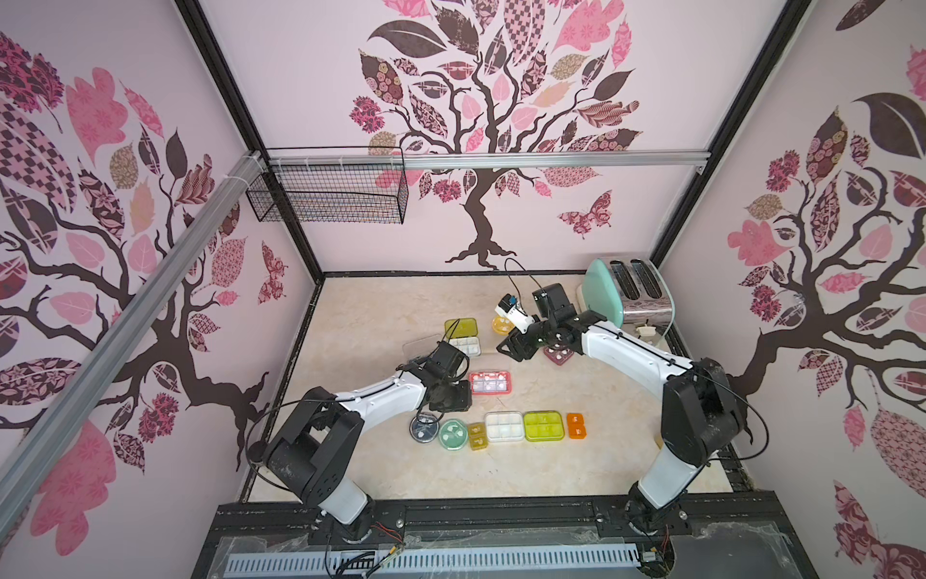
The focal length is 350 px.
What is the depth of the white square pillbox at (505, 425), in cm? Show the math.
Opposite edges: (486, 425), (524, 425)
True span ≈ 9.6 cm
Span in the image = 524 - 486 = 38 px
Depth = focal length * true span / span in the image = 350 * 9.6 / 38 = 88.4 cm
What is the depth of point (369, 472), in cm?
82.9
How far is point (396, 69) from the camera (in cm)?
79.5
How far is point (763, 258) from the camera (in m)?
0.805
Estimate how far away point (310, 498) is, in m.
0.442
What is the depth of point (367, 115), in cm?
86.9
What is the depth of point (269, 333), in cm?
98.8
